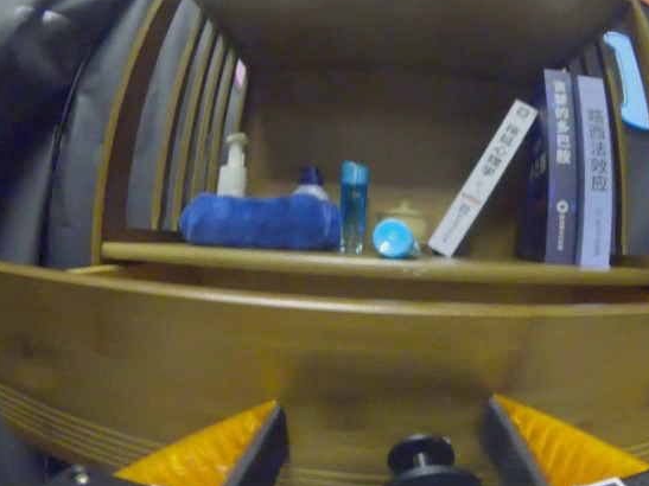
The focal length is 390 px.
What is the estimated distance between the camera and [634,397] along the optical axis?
134 mm

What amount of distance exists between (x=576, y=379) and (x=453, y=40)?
0.563 metres

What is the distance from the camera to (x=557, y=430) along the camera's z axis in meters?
0.100

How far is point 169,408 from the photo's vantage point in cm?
16.0

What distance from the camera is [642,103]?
2.053 feet

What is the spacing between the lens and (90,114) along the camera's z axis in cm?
62.3

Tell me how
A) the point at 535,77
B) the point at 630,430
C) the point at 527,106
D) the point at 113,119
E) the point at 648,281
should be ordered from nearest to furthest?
1. the point at 630,430
2. the point at 648,281
3. the point at 113,119
4. the point at 527,106
5. the point at 535,77

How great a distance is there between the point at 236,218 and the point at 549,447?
34.5 cm

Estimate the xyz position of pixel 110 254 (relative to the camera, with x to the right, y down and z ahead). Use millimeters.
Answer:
(-194, 9, 314)

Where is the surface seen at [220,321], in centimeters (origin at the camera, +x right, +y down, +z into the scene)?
(-4.5, 3.7, 15.6)

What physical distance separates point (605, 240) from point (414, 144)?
0.376 metres

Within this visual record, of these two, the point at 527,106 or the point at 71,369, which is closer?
the point at 71,369

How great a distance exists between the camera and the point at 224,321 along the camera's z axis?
15.6 cm

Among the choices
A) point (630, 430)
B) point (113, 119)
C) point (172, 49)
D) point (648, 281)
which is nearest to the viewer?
point (630, 430)

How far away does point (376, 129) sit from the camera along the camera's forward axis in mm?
630

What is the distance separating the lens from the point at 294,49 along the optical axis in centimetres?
56.8

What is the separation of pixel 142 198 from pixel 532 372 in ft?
2.218

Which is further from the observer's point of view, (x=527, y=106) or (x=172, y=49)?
(x=172, y=49)

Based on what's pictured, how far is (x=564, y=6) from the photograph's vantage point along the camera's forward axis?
0.335 meters

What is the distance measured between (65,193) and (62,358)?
58.4 centimetres

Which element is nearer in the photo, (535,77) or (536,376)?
(536,376)

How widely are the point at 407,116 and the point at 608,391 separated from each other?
0.593 metres

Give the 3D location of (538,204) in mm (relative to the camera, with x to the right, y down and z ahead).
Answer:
(261, -58, 428)
